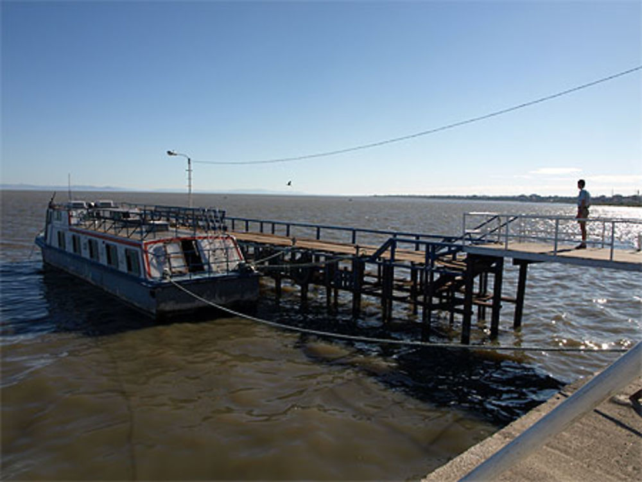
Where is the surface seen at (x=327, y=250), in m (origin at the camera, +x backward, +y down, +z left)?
(-18.98, 0.40, -0.28)

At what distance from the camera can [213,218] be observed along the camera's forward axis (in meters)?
20.4

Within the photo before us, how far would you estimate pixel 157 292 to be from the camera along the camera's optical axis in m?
16.1

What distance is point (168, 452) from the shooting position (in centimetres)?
878

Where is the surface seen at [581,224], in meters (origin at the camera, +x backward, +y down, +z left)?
(-13.61, -0.48, -7.73)

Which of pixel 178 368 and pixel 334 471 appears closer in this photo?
pixel 334 471

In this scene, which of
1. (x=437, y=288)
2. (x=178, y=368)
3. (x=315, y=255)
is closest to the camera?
(x=178, y=368)

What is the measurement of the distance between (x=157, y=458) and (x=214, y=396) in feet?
8.68

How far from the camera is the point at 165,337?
50.1ft

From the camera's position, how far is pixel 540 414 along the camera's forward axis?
325 inches

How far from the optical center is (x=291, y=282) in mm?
24703

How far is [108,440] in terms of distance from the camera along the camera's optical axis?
9.20 meters

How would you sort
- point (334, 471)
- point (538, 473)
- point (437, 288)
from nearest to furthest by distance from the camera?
1. point (538, 473)
2. point (334, 471)
3. point (437, 288)

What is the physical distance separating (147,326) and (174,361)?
3452 mm

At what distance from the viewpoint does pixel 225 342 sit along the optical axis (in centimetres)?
1498

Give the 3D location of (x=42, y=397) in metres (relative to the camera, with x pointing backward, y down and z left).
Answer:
(-11.09, 3.78, 6.72)

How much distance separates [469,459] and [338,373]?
5994 mm

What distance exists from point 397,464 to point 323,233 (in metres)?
37.9

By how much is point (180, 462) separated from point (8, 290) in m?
17.7

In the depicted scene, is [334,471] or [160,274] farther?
[160,274]

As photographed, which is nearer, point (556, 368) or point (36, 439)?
point (36, 439)

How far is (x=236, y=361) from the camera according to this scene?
13.4 metres

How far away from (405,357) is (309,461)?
600 centimetres
